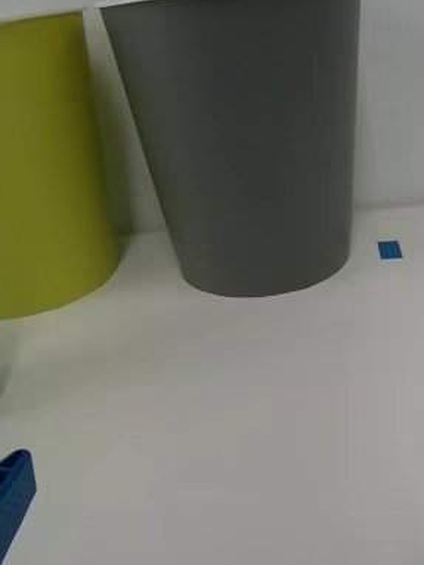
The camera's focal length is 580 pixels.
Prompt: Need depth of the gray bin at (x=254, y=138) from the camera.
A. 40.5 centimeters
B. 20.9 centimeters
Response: A

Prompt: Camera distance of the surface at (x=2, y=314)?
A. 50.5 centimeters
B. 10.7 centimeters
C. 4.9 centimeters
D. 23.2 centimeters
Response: A

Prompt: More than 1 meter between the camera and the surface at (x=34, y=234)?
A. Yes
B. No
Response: B

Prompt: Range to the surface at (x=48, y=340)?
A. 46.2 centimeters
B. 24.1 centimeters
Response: A

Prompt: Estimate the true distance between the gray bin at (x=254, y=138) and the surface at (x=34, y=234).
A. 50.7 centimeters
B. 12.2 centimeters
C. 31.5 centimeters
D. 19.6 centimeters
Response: D

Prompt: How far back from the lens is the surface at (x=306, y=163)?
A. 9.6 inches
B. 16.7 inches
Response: B

